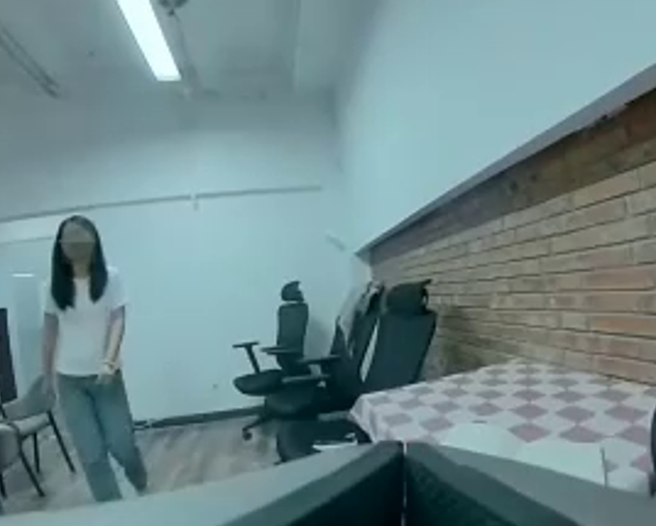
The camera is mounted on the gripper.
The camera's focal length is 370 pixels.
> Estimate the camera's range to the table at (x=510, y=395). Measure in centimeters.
87 cm
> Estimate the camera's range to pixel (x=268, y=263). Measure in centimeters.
357 cm
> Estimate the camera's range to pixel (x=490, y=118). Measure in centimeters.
104 cm
